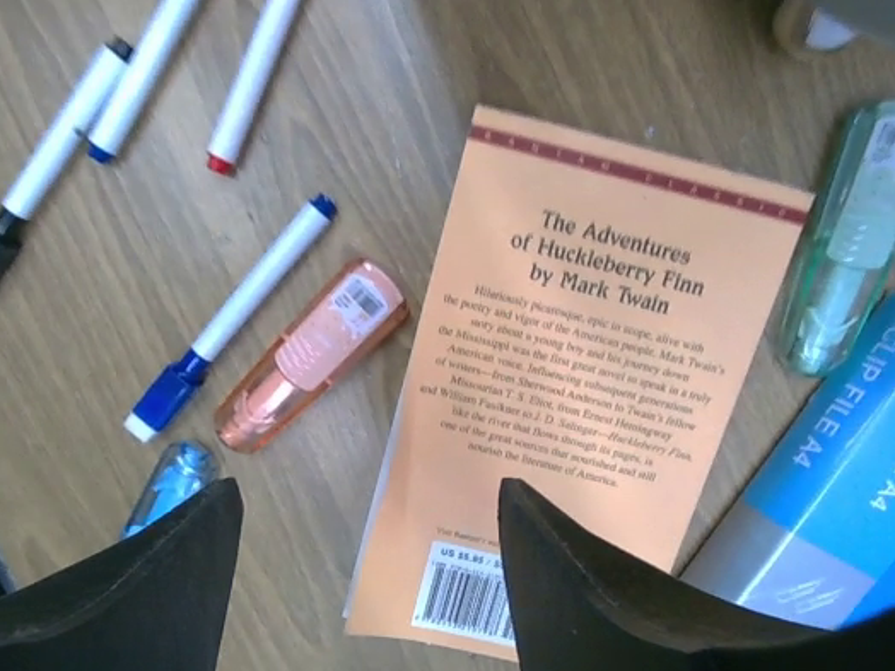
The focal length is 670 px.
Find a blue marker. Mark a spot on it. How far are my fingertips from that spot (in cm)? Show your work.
Where the fingertips would meet: at (366, 495), depth ≈ 14.9 cm
Blue marker: at (178, 381), depth ≈ 24.2 cm
Forward = object depth − fingertip depth = 24.2 − 14.9 = 9.3 cm
Right of the fingertips ≈ -7.2 cm
Down from the fingertips ≈ -2.9 cm
Total distance = √(forward² + right² + down²) = √(9.3² + (-7.2)² + (-2.9)²) = 12.1 cm
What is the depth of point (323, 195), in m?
0.229
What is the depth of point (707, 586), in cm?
23.7
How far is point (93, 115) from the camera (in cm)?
22.9
